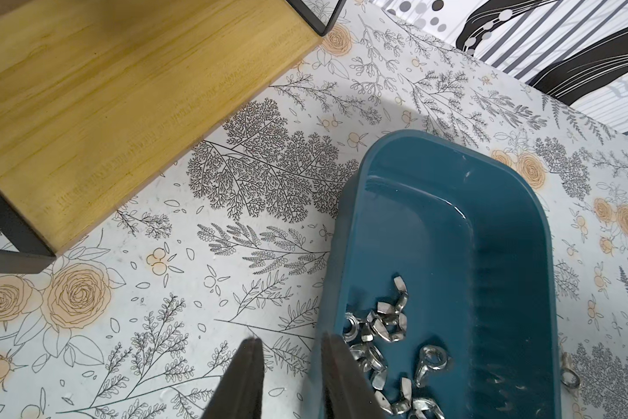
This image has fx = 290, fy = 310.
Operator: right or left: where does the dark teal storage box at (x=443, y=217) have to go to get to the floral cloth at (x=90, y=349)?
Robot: left
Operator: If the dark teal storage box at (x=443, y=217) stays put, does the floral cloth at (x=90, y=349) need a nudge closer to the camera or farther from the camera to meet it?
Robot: farther
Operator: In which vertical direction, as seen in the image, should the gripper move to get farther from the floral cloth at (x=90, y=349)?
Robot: up
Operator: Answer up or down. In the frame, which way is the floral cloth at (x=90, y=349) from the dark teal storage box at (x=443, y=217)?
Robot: down
